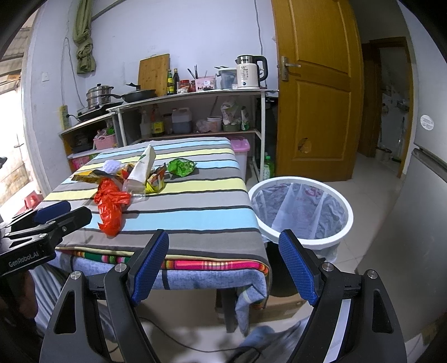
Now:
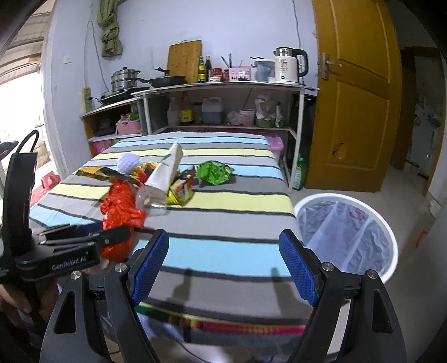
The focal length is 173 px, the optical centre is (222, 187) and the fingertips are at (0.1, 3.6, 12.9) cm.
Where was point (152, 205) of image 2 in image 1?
[134, 195]
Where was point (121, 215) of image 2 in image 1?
[112, 198]
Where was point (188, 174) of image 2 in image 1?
[160, 169]
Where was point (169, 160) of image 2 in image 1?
[144, 159]
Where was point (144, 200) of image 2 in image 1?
[128, 190]
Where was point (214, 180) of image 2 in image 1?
[181, 173]
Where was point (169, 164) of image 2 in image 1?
[145, 162]
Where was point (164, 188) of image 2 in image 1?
[142, 180]
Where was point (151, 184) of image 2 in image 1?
[132, 178]
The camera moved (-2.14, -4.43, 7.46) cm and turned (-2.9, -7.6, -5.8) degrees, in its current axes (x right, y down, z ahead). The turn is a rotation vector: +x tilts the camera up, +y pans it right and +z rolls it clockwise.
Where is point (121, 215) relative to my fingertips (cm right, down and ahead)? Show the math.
Same point in image 1: (112, 198)
Lens distortion: too large to triangulate
Depth by eye: about 17.4 cm
Right of the camera: about -11.7 cm
Down from the camera: about 3.2 cm
Offset = (right, down, depth) - fingertips = (-11.7, 3.2, 17.4) - (0.1, 3.6, 12.9) = (-11.8, -0.4, 4.5) cm
Between the fingers? no
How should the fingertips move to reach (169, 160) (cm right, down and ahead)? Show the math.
Same point in image 1: (144, 159)
Lens distortion: too large to triangulate
Depth by eye: about 24.6 cm
Right of the camera: about -7.9 cm
Down from the camera: about -4.0 cm
Offset = (right, down, depth) - fingertips = (-7.9, -4.0, 24.6) - (0.1, 3.6, 12.9) = (-8.0, -7.6, 11.7) cm
Between the fingers? no
